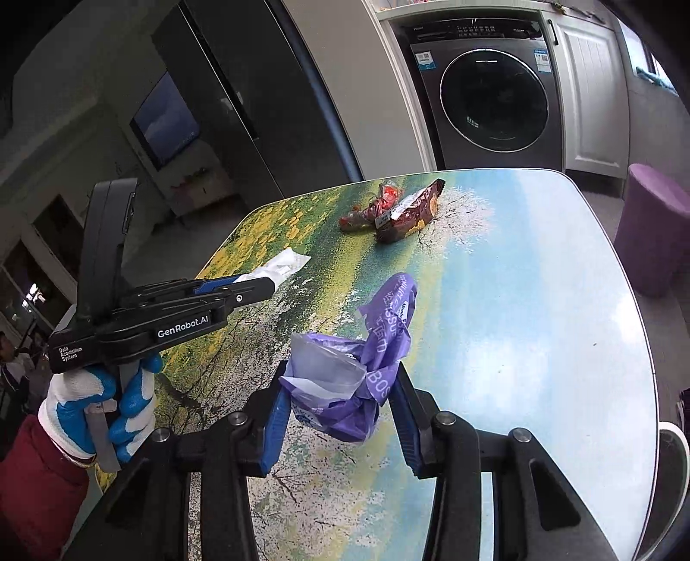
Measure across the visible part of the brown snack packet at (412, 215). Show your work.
Actual span ≈ 3.6 cm
Edge pixels: (403, 198), (421, 229)
Span in the image = √((421 − 403)² + (229 − 198)²) = 36 px
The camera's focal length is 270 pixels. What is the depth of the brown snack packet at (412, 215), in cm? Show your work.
Distance = focal length × actual span / span in the image = 270 × 3.6 / 36 = 27.0 cm
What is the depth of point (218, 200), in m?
2.36
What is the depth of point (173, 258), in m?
2.09
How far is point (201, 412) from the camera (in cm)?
21.4
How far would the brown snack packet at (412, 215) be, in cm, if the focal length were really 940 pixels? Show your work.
Distance = focal length × actual span / span in the image = 940 × 3.6 / 36 = 94.0 cm
